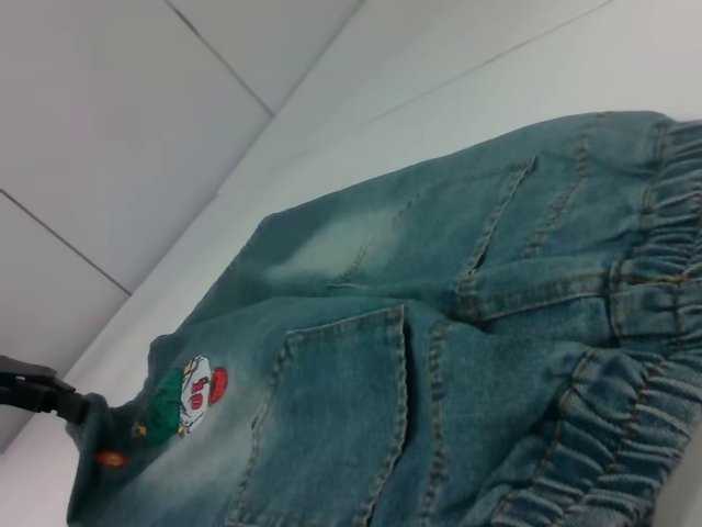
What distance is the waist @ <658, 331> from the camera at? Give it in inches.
around 8.8 inches
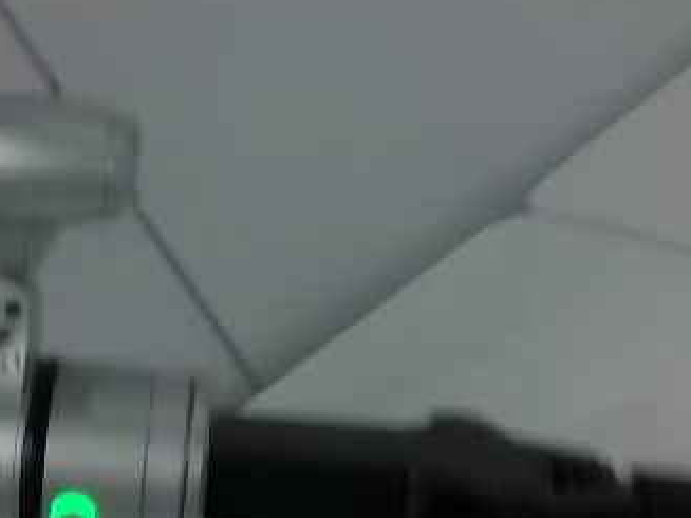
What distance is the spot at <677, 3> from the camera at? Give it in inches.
around 32.2 inches
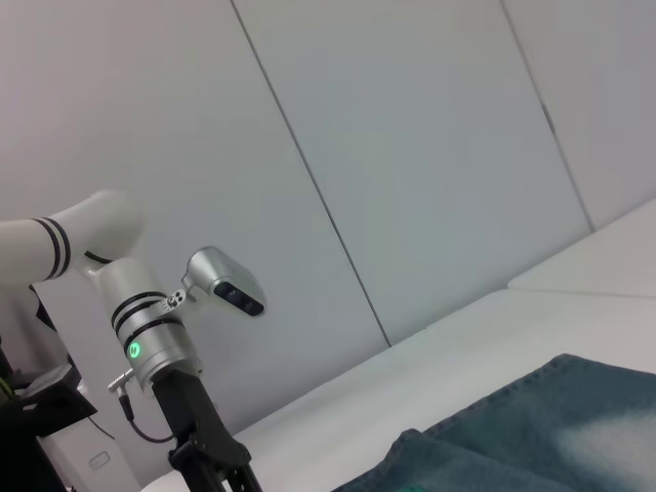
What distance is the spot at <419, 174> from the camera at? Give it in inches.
around 36.0 inches
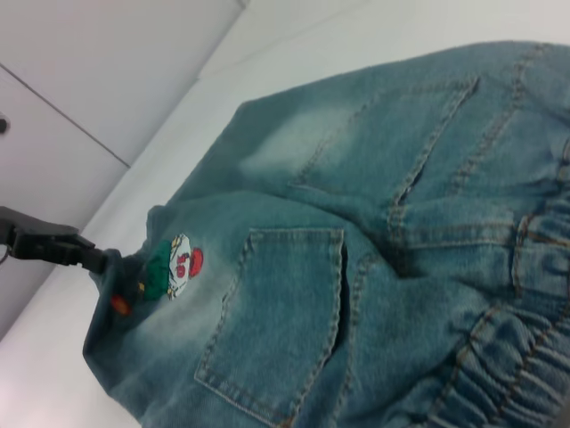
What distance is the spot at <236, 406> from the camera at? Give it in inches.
around 12.1 inches
